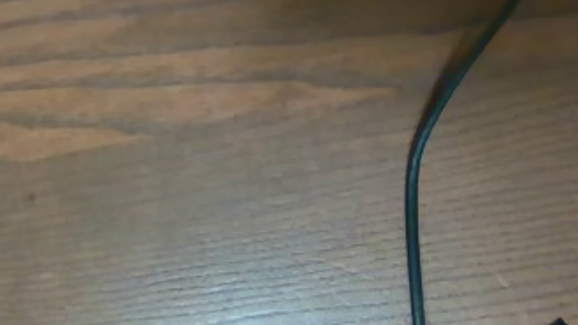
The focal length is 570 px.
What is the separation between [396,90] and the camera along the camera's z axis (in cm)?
23.4

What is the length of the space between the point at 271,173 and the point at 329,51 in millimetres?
54

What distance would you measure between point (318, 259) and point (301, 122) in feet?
0.185

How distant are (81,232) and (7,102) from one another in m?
0.068

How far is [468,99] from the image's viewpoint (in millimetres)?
232

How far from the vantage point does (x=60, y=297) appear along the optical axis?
0.798 feet

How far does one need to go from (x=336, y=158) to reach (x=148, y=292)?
9.8 cm

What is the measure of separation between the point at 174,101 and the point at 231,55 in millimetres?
31

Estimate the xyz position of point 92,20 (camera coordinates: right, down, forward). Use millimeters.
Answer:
(-86, -62, 245)

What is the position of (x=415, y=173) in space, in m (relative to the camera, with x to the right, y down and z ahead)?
(0.049, 0.004, 0.233)

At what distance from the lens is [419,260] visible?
232 millimetres

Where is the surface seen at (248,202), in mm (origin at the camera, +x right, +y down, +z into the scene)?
(-17, 17, 238)

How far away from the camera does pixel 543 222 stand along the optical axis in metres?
0.229

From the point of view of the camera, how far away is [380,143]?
0.234 meters

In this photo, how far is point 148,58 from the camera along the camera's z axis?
9.55 inches

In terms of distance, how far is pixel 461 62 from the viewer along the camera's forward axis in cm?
23.3

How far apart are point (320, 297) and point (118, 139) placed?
10.9 cm

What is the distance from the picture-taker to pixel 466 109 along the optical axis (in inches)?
9.14
